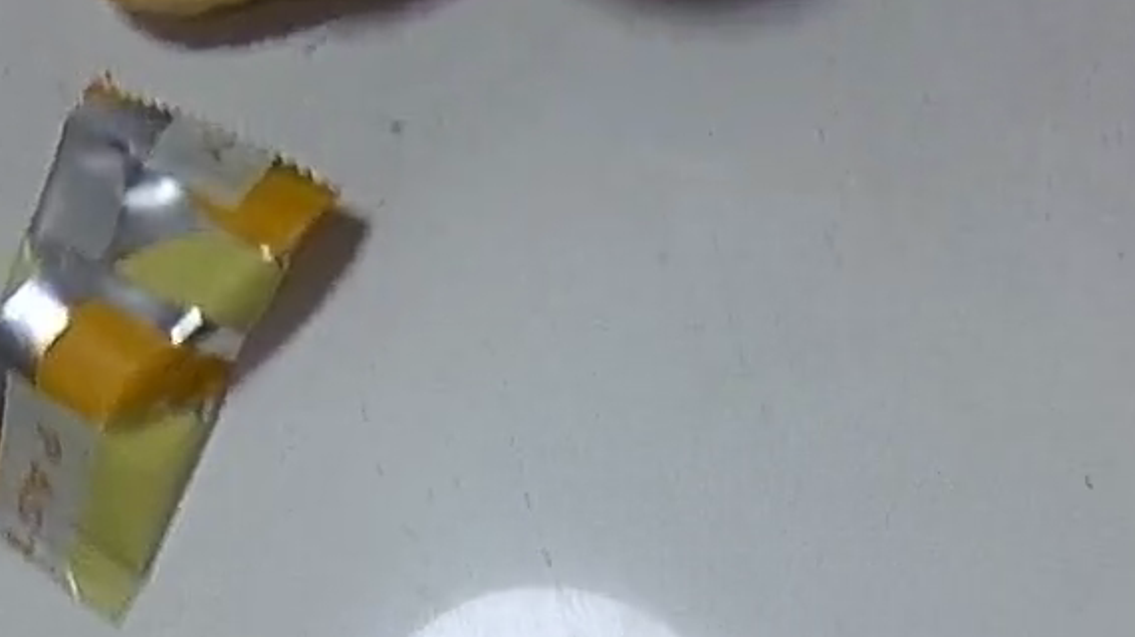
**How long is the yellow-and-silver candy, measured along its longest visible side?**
75 millimeters end to end.

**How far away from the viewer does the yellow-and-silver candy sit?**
The depth is 222 millimeters.

